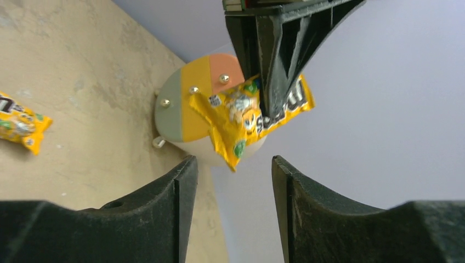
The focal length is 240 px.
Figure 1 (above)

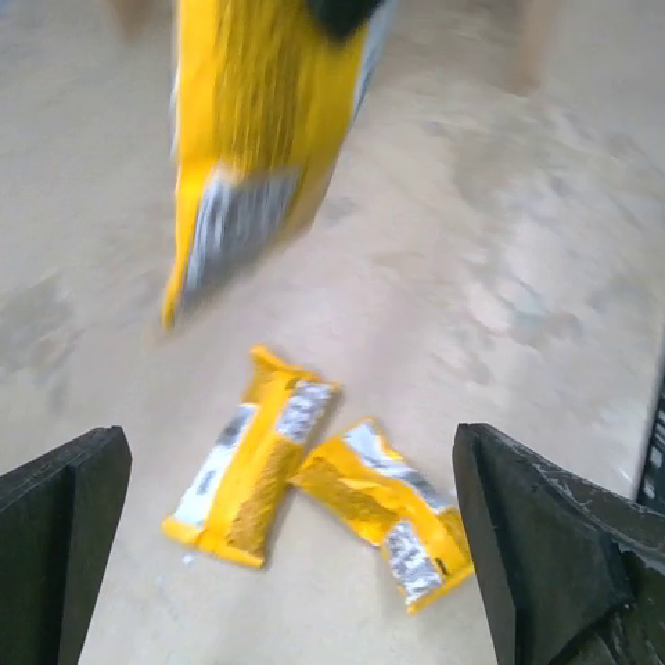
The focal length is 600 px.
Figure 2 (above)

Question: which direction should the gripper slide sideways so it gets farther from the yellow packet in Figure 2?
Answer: Right.

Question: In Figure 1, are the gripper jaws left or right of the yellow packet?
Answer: Right.

